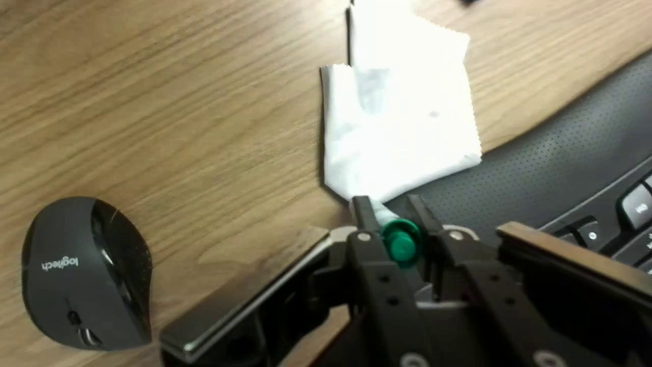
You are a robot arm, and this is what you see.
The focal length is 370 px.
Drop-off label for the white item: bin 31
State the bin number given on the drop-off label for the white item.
The label says the white item goes in bin 31.

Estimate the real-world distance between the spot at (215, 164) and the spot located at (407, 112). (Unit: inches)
5.3 inches

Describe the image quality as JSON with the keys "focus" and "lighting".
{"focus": "slightly soft", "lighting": "bright, with the white material washed out"}

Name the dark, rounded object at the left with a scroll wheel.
A Logitech computer mouse

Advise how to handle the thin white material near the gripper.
Grip it gently by a loose edge and lift slowly so that it doesn't tear or snag.

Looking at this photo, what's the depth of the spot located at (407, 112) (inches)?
10.0 inches

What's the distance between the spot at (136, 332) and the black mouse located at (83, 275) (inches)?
2.0 inches

